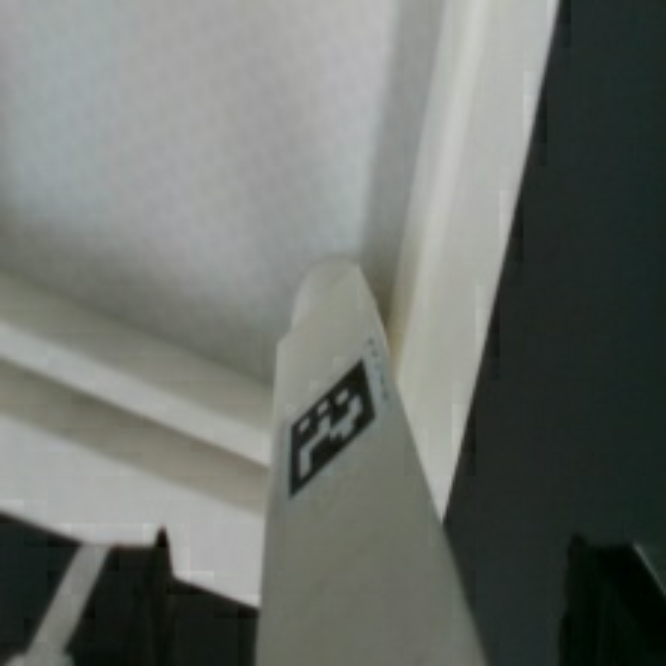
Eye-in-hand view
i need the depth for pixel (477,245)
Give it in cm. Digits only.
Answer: 15
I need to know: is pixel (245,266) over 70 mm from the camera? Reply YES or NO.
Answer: YES.
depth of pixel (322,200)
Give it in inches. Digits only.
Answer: 7
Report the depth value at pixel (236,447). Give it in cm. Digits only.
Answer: 16
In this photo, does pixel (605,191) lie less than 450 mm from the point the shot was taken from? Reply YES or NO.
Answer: YES.
